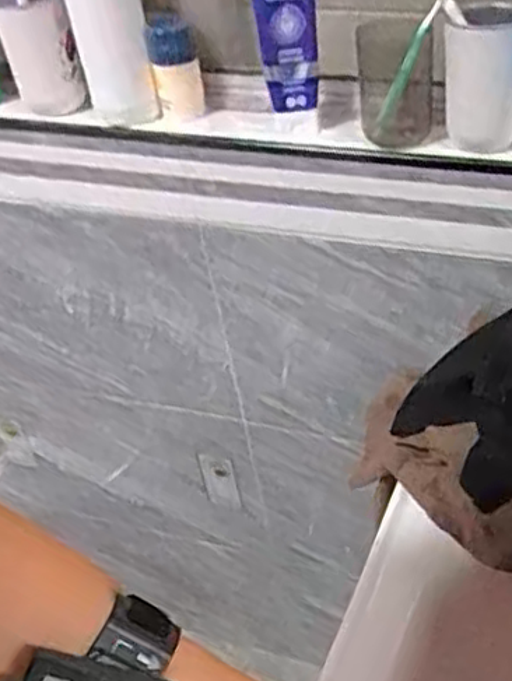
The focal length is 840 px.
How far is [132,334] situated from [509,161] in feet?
1.825

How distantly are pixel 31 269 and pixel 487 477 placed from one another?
771mm

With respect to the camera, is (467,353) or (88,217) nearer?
(467,353)

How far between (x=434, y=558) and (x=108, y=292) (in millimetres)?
639

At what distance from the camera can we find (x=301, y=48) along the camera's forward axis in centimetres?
89.0

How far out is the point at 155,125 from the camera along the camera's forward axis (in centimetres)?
101.1

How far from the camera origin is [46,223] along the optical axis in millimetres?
1131

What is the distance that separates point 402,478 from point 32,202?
25.49 inches

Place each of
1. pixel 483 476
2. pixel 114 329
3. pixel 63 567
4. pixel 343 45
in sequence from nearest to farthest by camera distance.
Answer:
pixel 63 567, pixel 483 476, pixel 343 45, pixel 114 329

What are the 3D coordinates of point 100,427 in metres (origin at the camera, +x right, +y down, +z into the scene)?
(-0.238, 0.140, 1.351)

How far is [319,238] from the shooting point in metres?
0.970

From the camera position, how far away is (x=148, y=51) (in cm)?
99.0

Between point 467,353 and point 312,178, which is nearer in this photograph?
point 467,353

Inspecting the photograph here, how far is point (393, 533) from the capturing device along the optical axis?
67.3 centimetres

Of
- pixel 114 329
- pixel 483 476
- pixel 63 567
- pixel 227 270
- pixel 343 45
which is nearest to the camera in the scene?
pixel 63 567

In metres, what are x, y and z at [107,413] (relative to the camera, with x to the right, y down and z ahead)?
(-0.221, 0.116, 1.321)

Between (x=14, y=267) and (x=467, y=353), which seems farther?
(x=14, y=267)

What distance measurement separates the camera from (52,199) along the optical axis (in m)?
1.106

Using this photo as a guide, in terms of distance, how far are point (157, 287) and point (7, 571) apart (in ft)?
2.387

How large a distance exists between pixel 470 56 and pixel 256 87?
0.837 ft

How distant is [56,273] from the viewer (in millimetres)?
1168

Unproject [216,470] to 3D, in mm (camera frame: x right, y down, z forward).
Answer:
(-58, 202, 1289)

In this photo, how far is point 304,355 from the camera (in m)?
1.062
